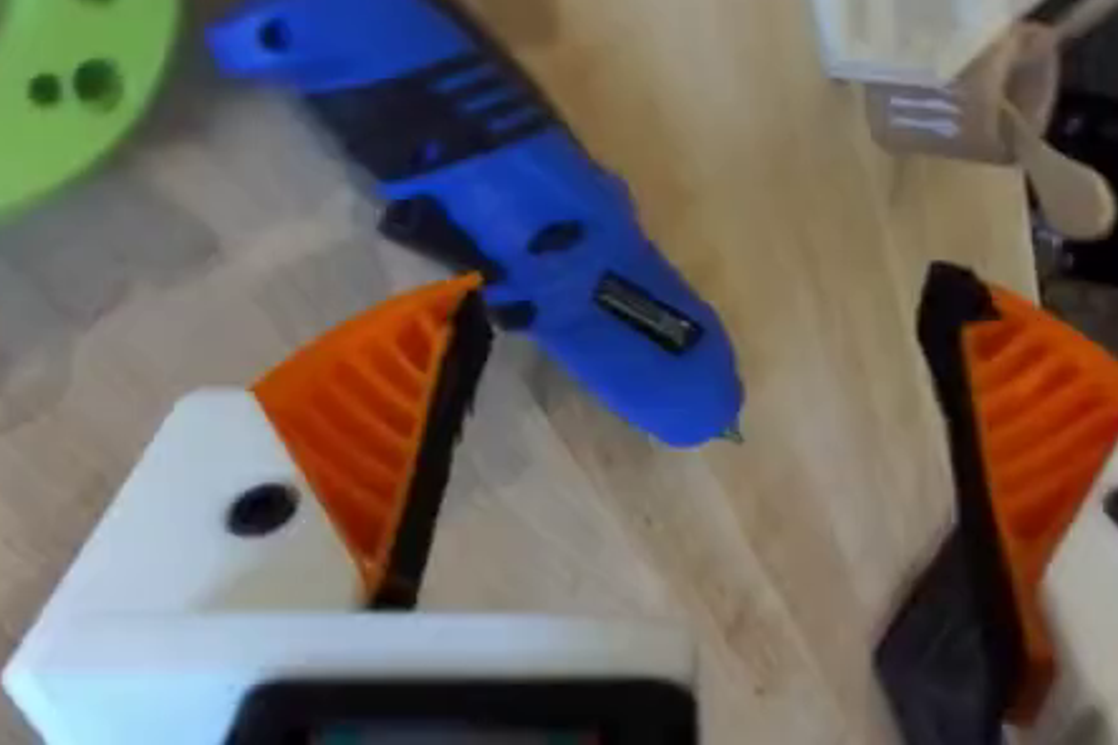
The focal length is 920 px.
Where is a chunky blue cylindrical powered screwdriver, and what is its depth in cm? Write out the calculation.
Position in the image: (480, 218)
Opposite edges: (438, 258), (569, 129)
Span in the image = √((569 − 438)² + (258 − 129)²) = 184 px
True span ≈ 4.6 cm
Distance = focal length × true span ÷ span in the image = 920 × 4.6 ÷ 184 = 23.0 cm
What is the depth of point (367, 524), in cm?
12.2
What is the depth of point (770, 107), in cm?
36.1
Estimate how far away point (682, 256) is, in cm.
34.3
